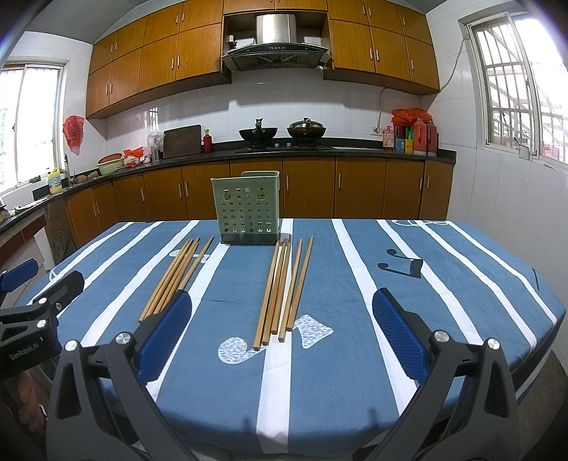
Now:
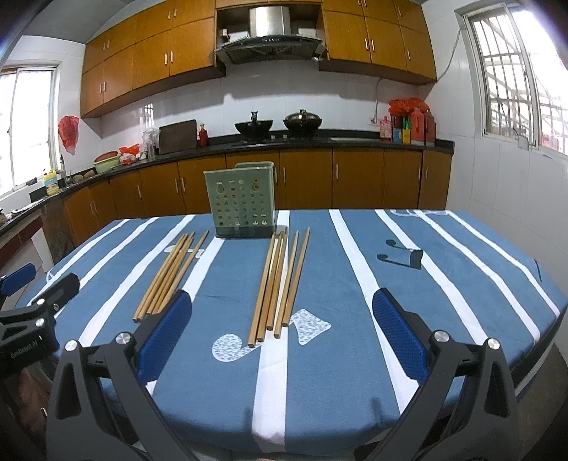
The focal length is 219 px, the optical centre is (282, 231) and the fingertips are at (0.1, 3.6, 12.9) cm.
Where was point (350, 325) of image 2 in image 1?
[351, 327]
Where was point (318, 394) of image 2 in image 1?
[319, 395]
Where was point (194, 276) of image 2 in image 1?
[199, 280]
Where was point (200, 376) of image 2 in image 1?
[203, 376]
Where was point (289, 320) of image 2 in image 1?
[293, 325]
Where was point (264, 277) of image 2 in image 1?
[268, 283]
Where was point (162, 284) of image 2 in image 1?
[168, 287]
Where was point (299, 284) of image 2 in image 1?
[303, 290]
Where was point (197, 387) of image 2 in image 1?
[199, 388]
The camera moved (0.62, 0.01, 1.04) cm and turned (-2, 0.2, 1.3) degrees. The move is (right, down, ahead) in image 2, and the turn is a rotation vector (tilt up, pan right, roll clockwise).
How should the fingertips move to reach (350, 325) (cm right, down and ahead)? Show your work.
Match in image 1: (351, 327)
Lens distortion: too large to triangulate
Depth by eye ≈ 23.1 cm
Right of the camera ≈ 8.0 cm
Down from the camera ≈ 11.1 cm
From the fingertips = (right, down, depth) - fingertips = (8.0, 11.1, 23.1) - (0.1, 3.6, 12.9) = (7.9, 7.5, 10.2) cm
Would the fingertips close on that exact spot? no
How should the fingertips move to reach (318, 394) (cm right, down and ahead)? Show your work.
Match in image 1: (319, 395)
Lens distortion: too large to triangulate
Depth by eye ≈ 15.6 cm
Right of the camera ≈ 3.2 cm
Down from the camera ≈ 14.9 cm
From the fingertips = (right, down, depth) - fingertips = (3.2, 14.9, 15.6) - (0.1, 3.6, 12.9) = (3.1, 11.3, 2.7) cm
Would the fingertips close on that exact spot? no
